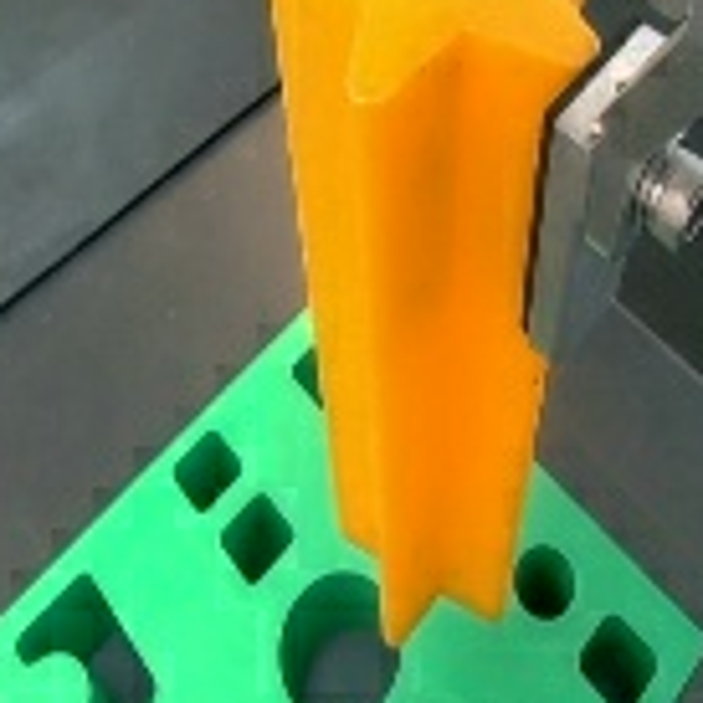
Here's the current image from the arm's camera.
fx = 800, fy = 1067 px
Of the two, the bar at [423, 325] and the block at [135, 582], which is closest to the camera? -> The bar.
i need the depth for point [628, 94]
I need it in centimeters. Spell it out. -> Ten centimetres.
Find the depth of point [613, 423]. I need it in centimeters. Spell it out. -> Forty-three centimetres.
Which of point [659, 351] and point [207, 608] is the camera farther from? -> Point [659, 351].
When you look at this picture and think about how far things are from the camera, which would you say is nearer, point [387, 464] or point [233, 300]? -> Point [387, 464].
